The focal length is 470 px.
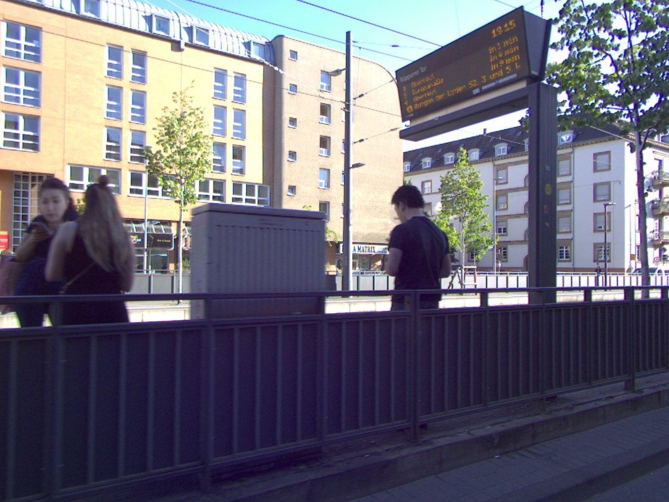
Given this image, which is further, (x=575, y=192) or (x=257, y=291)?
(x=575, y=192)

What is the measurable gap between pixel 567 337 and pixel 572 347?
0.12 m

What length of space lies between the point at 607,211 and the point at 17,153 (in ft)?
181

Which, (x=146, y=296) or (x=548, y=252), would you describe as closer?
(x=146, y=296)

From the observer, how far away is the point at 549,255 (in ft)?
14.2

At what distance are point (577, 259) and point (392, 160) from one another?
25.6m

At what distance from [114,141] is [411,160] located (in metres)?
49.9

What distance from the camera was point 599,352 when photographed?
14.8 feet

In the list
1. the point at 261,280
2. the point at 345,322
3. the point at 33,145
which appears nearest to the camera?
the point at 261,280

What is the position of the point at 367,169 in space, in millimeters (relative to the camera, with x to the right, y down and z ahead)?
(2927, -7138, 43017)

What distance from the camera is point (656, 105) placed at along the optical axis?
615 centimetres

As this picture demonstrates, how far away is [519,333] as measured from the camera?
3.82 meters

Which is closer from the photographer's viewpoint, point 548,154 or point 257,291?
point 257,291

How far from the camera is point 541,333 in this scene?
12.8 ft

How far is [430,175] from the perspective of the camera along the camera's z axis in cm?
6930

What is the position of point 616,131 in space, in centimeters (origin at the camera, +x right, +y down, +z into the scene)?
(406, -165, 718)

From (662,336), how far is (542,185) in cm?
239

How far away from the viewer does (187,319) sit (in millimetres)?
11103

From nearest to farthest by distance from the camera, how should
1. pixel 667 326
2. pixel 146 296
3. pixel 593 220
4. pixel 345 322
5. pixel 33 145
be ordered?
pixel 146 296 < pixel 345 322 < pixel 667 326 < pixel 33 145 < pixel 593 220

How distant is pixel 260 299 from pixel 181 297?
460 millimetres

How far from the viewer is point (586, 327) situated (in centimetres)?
438

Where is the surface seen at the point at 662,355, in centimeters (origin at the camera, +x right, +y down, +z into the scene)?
(342, 106, 525)

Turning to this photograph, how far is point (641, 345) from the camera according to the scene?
4.96 meters
